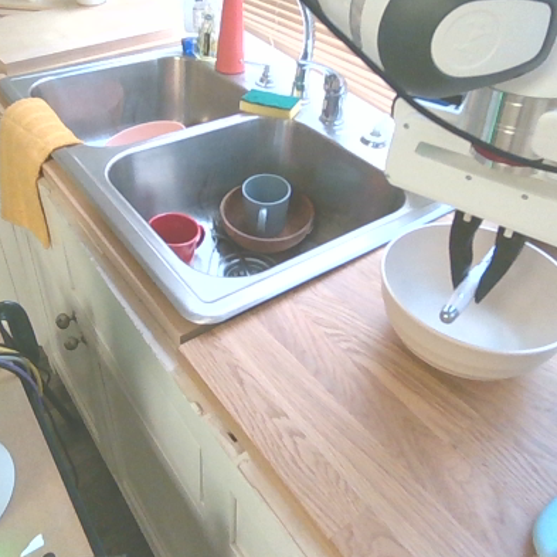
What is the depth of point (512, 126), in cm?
38.5
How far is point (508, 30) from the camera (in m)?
0.315
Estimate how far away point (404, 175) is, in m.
0.501
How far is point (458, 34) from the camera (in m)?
0.315
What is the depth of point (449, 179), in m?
0.470
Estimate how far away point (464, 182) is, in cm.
46.2
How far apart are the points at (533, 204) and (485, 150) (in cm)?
5.7
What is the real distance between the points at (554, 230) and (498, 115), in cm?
10.9
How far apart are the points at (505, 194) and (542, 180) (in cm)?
3.0
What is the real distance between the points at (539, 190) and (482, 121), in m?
0.074
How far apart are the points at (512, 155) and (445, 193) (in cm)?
7.8
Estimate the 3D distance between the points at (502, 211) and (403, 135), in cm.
10.1
